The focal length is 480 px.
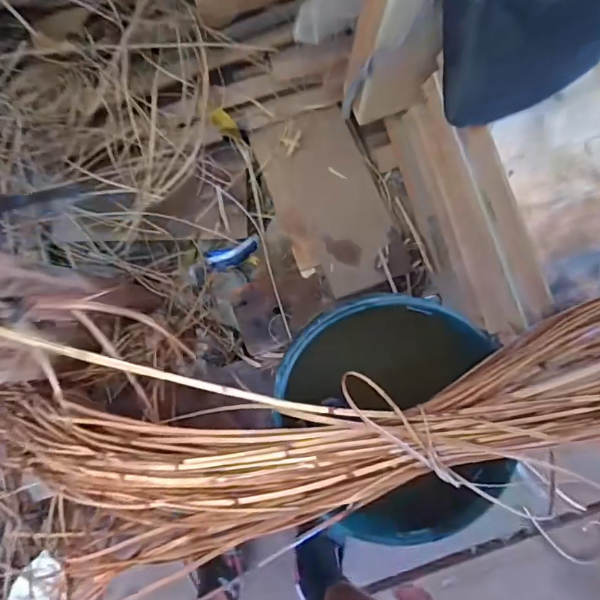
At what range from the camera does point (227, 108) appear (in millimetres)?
896

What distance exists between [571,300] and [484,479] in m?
0.251

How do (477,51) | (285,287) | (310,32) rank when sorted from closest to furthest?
1. (477,51)
2. (310,32)
3. (285,287)

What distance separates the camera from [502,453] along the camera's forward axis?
49.9 centimetres

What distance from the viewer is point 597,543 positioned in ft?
3.220

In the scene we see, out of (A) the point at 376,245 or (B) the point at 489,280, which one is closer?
(B) the point at 489,280

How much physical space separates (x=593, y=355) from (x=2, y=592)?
4.106ft

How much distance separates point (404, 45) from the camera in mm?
576

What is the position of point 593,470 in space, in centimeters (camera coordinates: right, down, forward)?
(58.9, 33.9, 101.8)

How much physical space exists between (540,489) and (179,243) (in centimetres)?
86.5

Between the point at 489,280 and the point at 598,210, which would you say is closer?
the point at 598,210

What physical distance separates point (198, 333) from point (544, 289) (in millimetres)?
680

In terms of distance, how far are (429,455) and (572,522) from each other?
65.7cm

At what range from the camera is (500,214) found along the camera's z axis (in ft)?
2.075

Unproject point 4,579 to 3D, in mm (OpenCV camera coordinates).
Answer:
(-652, 610, 1072)

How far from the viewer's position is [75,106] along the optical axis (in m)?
0.827

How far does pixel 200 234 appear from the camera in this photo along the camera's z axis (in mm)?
994

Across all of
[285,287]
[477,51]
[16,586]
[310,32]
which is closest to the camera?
[477,51]

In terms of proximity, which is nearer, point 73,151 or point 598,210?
point 598,210

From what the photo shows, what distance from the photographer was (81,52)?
79.5cm

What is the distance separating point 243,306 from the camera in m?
0.930

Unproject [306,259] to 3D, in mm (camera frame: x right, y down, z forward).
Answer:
(11, -78, 898)
